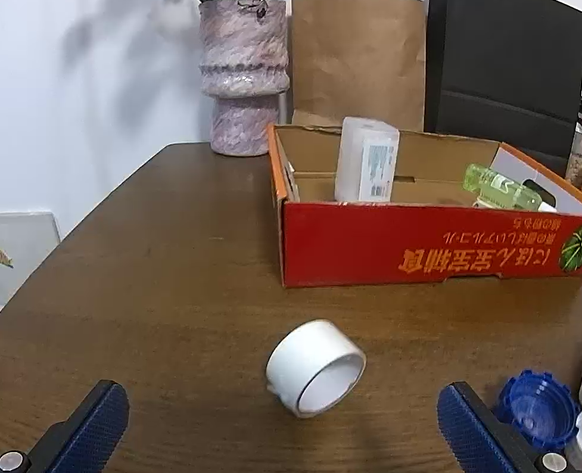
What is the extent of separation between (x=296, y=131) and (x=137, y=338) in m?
0.299

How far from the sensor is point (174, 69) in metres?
0.568

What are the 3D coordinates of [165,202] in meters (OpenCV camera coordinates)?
(-0.140, -0.040, 0.395)

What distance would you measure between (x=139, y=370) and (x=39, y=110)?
2.257 feet

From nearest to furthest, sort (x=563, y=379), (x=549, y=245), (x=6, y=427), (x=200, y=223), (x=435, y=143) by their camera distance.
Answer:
(x=6, y=427), (x=563, y=379), (x=549, y=245), (x=200, y=223), (x=435, y=143)

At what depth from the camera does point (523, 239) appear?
0.256m

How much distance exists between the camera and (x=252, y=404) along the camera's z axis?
17.8 cm

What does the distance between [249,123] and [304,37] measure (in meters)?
0.162

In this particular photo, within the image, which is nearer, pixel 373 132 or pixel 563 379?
pixel 563 379

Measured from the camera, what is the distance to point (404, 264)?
10.20 inches

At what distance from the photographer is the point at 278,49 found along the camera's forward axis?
1.516 feet

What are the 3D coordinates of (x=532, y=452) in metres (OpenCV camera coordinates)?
(0.056, 0.047, 0.059)

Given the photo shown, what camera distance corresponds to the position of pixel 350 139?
30.4 cm

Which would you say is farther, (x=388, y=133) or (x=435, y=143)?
(x=435, y=143)

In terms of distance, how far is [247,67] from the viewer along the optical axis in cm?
44.9

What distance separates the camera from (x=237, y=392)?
7.26 inches

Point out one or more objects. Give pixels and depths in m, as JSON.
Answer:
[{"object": "green bottle", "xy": [502, 187], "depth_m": 0.313}, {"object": "white rectangular container", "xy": [366, 160], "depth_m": 0.291}, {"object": "brown wooden bench", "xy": [165, 279], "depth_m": 0.271}]

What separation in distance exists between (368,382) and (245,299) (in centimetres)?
10.4
